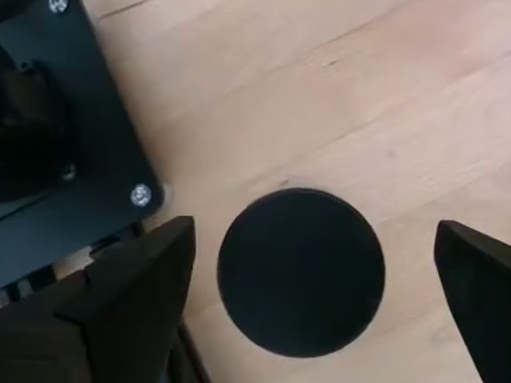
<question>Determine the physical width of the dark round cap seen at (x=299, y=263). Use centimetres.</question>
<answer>4.4</answer>
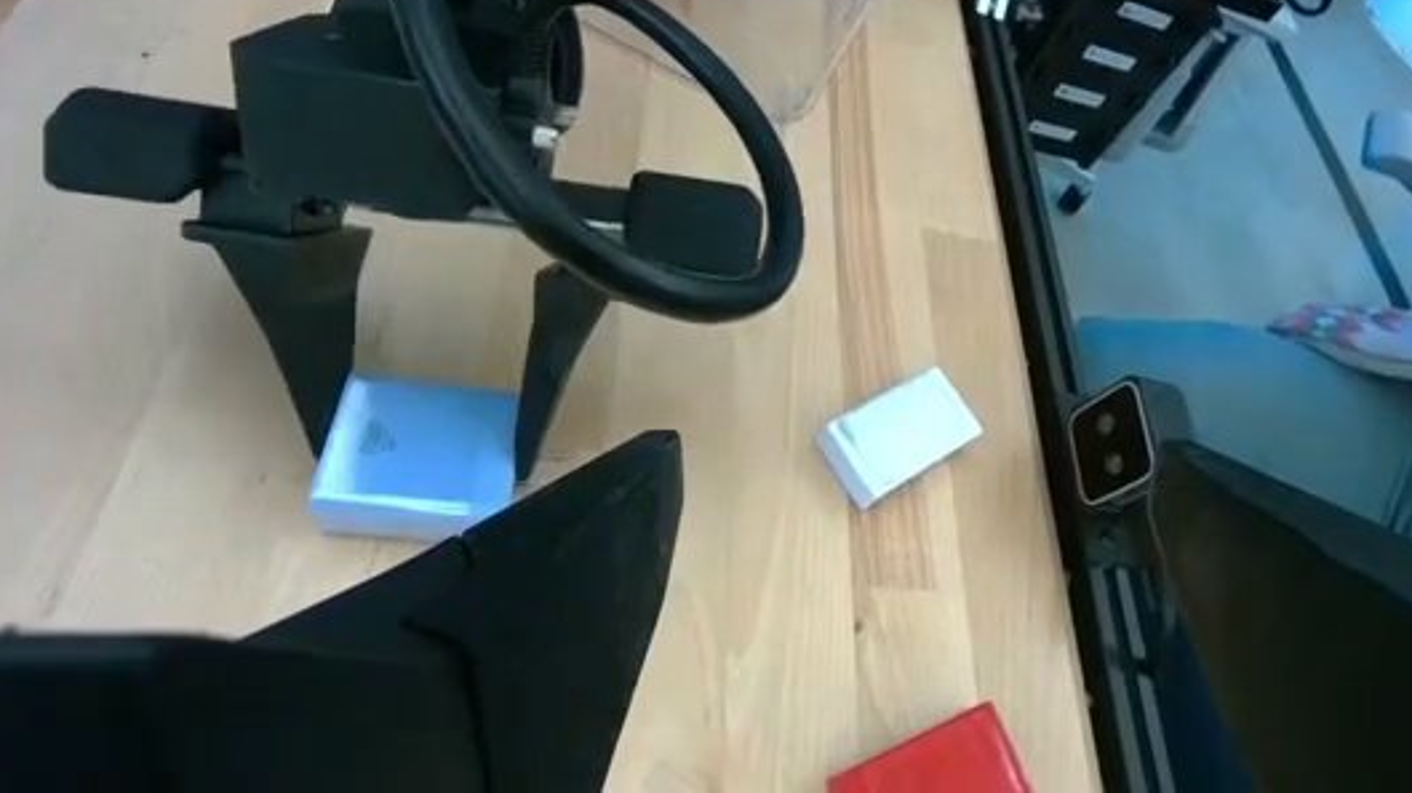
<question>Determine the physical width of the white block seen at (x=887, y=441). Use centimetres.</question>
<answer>3.3</answer>
